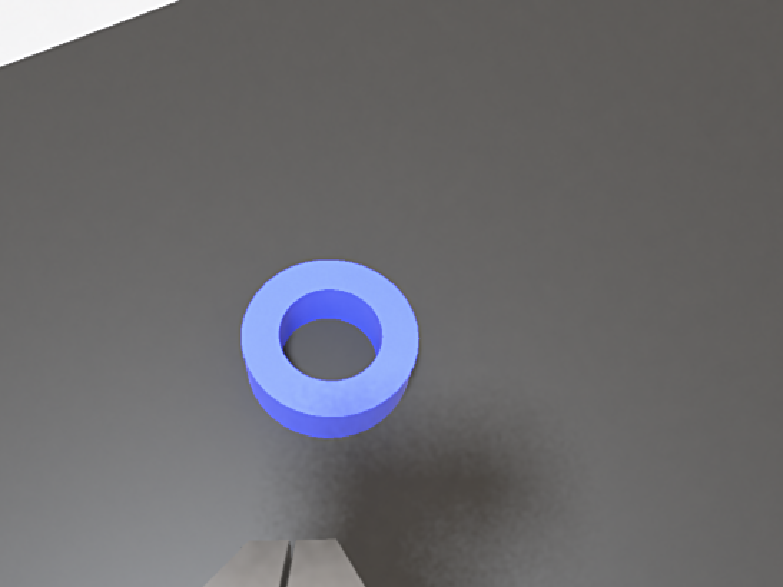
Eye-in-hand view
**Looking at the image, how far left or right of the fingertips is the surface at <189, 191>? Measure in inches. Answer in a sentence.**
Lining my fingers up with the surface at <189, 191> takes a sideways move of 2.1in to the left.

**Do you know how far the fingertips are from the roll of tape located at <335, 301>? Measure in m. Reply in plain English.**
Straight-line range from the fingertips to the roll of tape located at <335, 301>: 0.127m.

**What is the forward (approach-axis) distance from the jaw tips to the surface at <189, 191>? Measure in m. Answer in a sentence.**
The along-axis distance from the fingertips to the surface at <189, 191> works out to 0.170m.

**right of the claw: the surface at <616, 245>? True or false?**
True.

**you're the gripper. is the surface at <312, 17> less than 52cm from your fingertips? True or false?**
True.

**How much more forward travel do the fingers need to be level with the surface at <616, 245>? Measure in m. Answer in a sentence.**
The approach-axis offset between the TCP and the surface at <616, 245> is 0.166m.

